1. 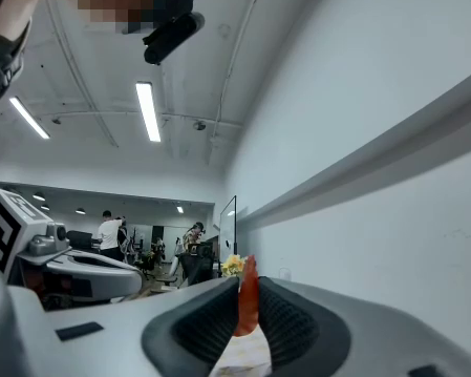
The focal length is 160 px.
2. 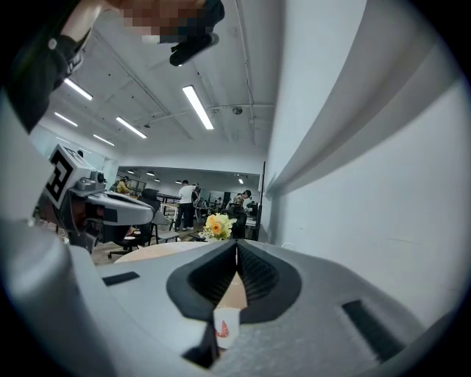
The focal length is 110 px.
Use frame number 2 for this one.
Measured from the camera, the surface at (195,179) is five hundred forty-two centimetres away.
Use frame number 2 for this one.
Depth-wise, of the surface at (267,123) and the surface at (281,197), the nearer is the surface at (281,197).
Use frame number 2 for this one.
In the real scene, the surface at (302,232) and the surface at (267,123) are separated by two hundred forty-seven centimetres, point to point.
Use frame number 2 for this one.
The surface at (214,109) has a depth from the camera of two hundred twenty-three centimetres.
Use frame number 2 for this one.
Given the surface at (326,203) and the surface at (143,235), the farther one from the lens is the surface at (143,235).
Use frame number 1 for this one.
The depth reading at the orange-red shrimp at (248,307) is nine centimetres.
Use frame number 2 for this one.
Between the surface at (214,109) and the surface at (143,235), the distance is two hundred eighty-one centimetres.
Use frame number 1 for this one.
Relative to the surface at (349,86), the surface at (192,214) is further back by four hundred sixty-nine centimetres.
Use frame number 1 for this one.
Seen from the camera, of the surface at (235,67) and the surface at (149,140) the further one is the surface at (149,140).
